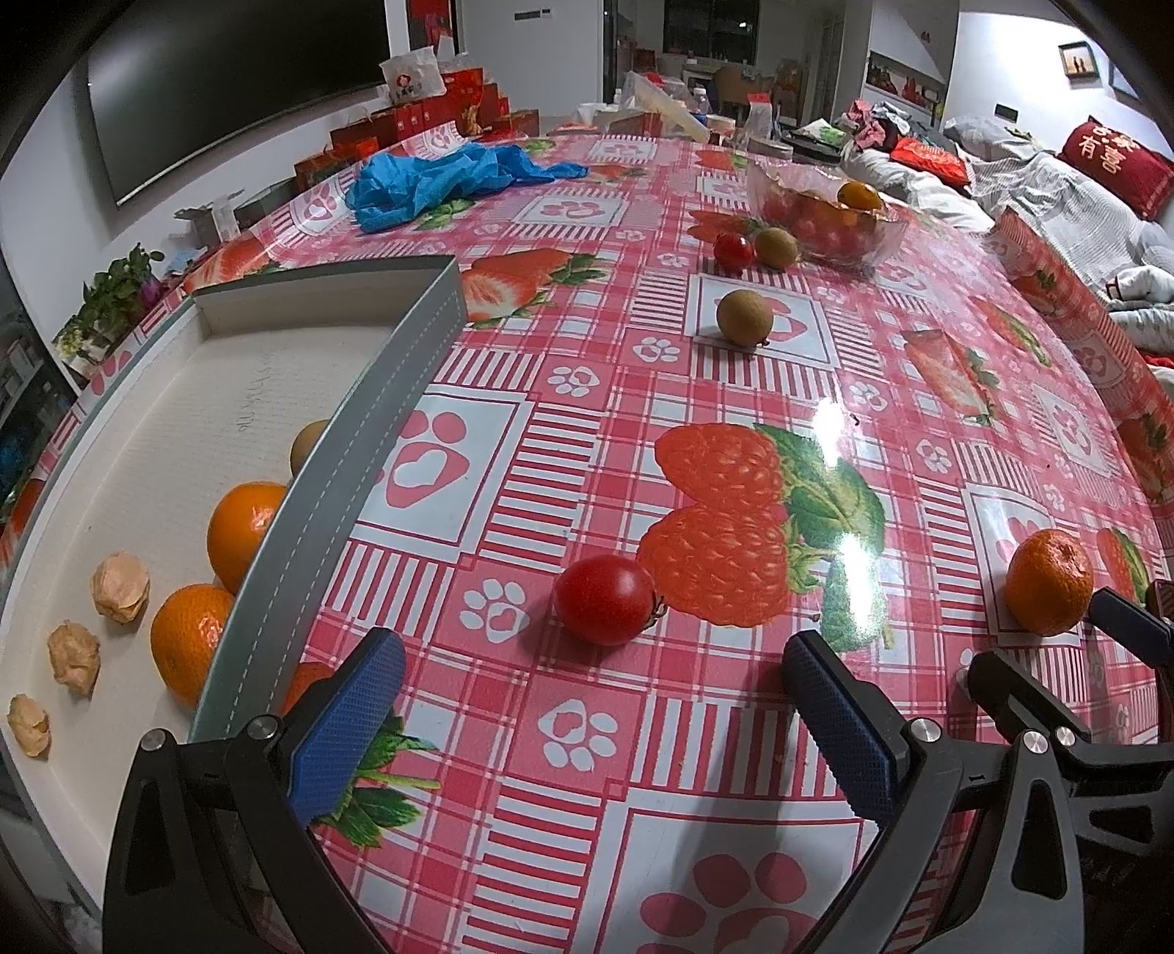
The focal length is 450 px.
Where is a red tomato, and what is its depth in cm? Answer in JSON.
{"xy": [604, 600], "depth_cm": 10.1}
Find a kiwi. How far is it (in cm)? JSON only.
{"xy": [743, 316], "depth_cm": 16.9}
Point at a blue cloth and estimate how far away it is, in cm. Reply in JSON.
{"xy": [441, 184], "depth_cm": 28.3}
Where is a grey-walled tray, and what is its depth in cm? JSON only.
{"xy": [367, 448], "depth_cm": 13.4}
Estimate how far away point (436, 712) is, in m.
0.103
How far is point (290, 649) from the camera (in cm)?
10.1
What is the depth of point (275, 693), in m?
0.093
